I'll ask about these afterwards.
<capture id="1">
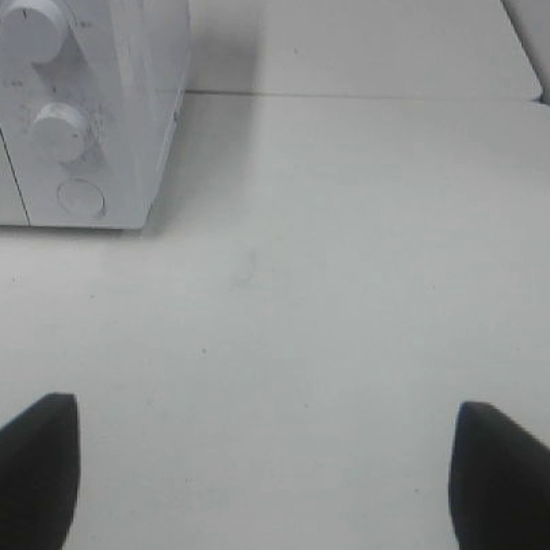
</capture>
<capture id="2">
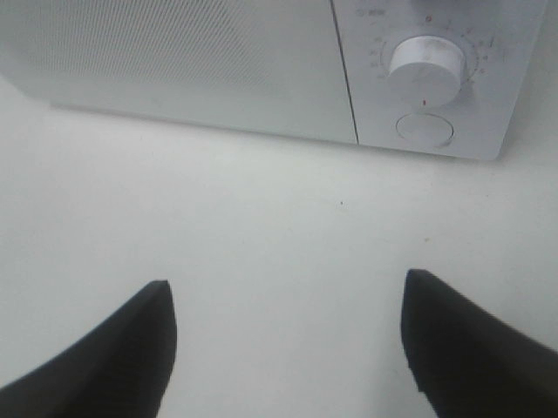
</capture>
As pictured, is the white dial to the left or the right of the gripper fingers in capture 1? Left
